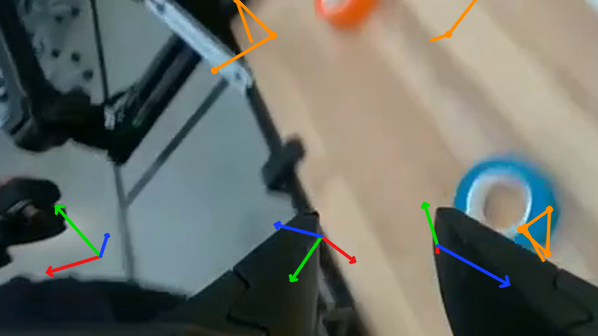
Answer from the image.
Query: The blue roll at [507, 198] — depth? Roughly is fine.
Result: The depth is 300 millimeters.
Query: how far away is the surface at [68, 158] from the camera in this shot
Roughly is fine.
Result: It's roughly 2883 millimeters from the lens.
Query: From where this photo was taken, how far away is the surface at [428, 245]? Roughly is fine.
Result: It's about 353 millimeters away.
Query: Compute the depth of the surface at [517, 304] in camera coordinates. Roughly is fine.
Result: 66 millimeters or so.
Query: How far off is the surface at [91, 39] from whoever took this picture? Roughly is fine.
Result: It's about 3183 millimeters away.
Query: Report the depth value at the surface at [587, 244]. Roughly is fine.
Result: Depth: 279 millimeters.
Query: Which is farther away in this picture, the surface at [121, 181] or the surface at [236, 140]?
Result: The surface at [121, 181] is farther.
